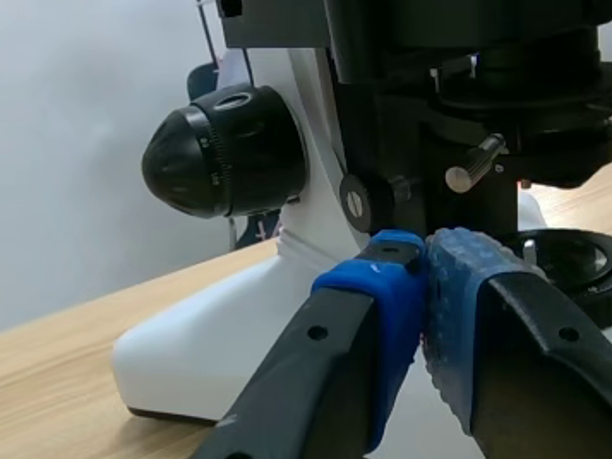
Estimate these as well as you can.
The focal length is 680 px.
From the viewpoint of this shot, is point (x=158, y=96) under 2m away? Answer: yes
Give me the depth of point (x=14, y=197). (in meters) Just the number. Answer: 1.189
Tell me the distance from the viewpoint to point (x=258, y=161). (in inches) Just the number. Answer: 10.7
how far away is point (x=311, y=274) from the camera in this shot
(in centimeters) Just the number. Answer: 30.0
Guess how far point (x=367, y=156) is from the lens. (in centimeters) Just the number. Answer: 22.6
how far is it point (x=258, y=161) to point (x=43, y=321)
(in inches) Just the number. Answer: 11.0
